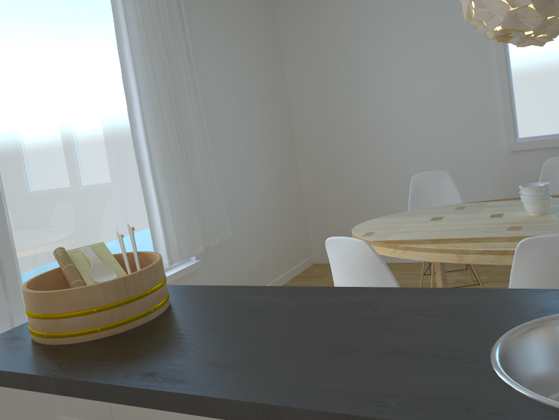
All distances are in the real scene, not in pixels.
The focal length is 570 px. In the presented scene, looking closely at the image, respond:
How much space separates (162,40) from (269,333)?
284cm

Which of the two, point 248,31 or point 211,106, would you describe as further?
point 248,31

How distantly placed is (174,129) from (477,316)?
283 centimetres

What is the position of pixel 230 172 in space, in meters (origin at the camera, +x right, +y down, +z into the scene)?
(-0.38, -0.29, 4.44)

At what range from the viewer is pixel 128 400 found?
117cm

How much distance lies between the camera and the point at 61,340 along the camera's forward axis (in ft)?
4.84

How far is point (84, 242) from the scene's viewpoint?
3.32 m

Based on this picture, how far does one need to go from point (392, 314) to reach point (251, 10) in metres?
4.04

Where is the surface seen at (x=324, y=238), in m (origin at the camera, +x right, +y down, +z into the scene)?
(0.43, 0.27, 5.43)

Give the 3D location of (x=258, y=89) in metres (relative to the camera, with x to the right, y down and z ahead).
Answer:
(-0.18, -1.03, 4.85)

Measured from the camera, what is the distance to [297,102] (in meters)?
5.26

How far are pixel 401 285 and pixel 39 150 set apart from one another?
110 inches

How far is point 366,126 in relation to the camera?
498 cm

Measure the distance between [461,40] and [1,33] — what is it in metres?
3.29

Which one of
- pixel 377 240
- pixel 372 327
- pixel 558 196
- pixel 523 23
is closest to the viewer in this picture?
pixel 372 327

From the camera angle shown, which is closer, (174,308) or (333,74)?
(174,308)

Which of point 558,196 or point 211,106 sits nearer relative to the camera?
point 558,196

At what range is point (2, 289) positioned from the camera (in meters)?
2.84

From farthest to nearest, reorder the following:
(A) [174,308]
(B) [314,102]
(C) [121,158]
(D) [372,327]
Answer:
(B) [314,102] → (C) [121,158] → (A) [174,308] → (D) [372,327]

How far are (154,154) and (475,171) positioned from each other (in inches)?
102

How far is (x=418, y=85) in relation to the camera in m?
4.69

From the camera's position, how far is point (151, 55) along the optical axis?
362cm

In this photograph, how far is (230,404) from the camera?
104 centimetres
